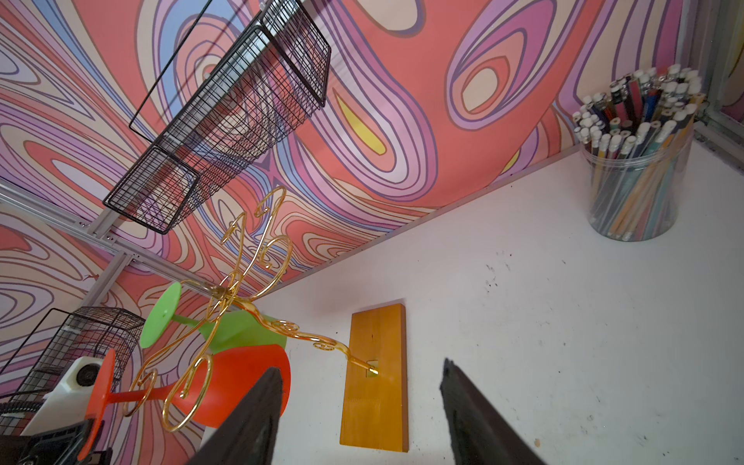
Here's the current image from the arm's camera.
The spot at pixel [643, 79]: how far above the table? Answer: It's 18.2 cm up.
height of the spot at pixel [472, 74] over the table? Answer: It's 20.6 cm up.
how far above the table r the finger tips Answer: The tips are 35.3 cm up.
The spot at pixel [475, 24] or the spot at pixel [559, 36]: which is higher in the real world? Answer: It's the spot at pixel [475, 24].
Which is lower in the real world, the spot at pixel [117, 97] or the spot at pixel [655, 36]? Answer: The spot at pixel [655, 36] is lower.
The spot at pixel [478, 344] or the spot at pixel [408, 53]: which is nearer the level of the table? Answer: It's the spot at pixel [478, 344].
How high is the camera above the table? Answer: The camera is at 43.5 cm.
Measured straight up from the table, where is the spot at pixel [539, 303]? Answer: Its height is 0.0 cm.
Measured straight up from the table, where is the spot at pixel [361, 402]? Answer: It's 2.0 cm up.
